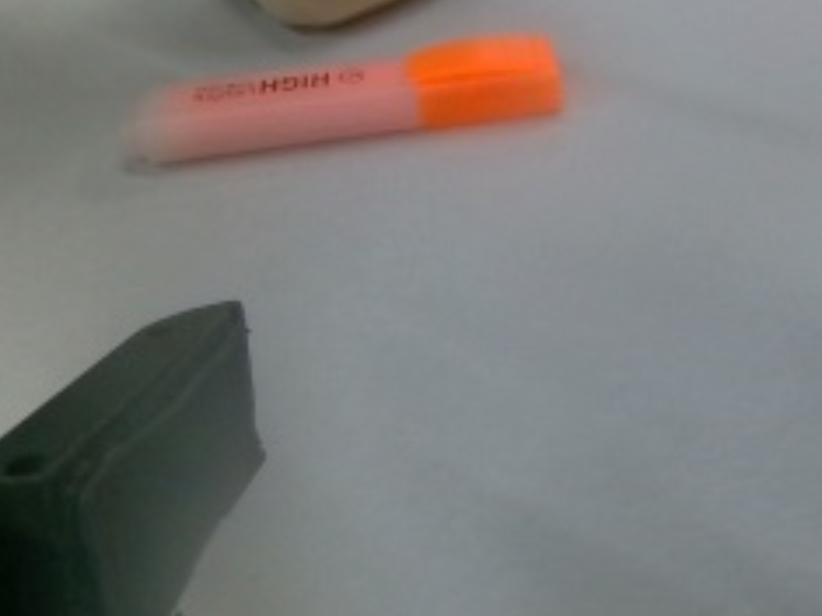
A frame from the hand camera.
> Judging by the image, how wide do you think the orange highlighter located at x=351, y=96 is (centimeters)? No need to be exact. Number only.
2
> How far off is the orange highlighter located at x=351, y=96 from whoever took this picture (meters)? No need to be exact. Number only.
0.20
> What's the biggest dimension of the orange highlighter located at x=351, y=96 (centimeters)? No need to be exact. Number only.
12
